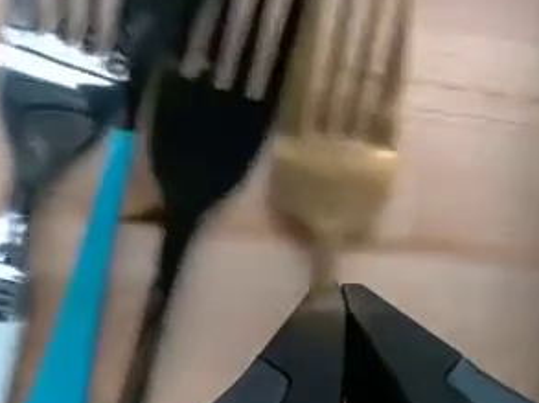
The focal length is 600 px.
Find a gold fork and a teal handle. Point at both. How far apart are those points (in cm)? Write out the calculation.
Gold fork: at (335, 146), depth ≈ 11.9 cm
Teal handle: at (56, 402), depth ≈ 12.4 cm
Gap in the image plane ≈ 7.8 cm
Depth gap = 12.4 − 11.9 = 0.5 cm
Distance = √(gap in the image plane² + depth gap²) = √(7.8² + 0.5²) = 7.8 cm
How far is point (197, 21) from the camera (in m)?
0.113
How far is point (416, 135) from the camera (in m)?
0.123
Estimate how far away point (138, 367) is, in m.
0.126
